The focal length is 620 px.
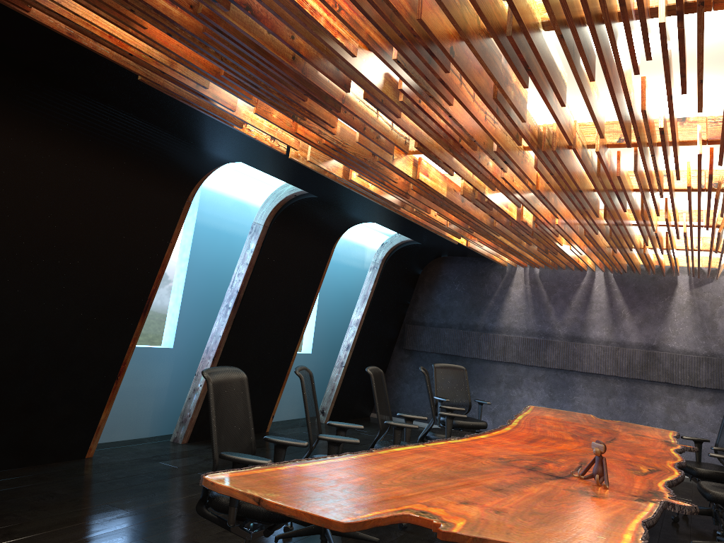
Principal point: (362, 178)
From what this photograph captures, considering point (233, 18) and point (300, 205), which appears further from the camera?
point (300, 205)

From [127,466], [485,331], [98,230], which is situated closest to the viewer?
[98,230]

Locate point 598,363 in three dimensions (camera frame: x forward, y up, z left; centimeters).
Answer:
(996, -297, -380)

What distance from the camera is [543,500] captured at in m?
3.14

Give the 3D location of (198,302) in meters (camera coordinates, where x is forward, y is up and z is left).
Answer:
(8.27, -1.65, 2.18)

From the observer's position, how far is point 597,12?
2.70 metres

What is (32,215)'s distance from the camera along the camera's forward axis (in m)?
5.07

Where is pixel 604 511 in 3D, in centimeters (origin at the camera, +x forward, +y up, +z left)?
(307, -165, -120)

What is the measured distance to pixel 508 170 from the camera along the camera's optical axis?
5.31 m

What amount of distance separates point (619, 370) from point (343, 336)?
4.79 m

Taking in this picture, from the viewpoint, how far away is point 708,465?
258 inches

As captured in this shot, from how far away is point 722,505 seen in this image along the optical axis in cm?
523

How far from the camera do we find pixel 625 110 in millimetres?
3759

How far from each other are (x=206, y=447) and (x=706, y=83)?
644 cm

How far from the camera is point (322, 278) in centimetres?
902

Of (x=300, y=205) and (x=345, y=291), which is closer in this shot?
(x=300, y=205)

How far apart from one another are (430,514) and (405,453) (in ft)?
4.38

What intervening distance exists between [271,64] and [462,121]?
4.45 ft

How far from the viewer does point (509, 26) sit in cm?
282

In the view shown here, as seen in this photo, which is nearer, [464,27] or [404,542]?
[464,27]

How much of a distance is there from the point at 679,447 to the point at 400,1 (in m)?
5.30

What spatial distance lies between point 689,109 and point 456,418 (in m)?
4.99

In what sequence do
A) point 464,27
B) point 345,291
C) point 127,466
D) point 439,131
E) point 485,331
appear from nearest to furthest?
1. point 464,27
2. point 439,131
3. point 127,466
4. point 485,331
5. point 345,291
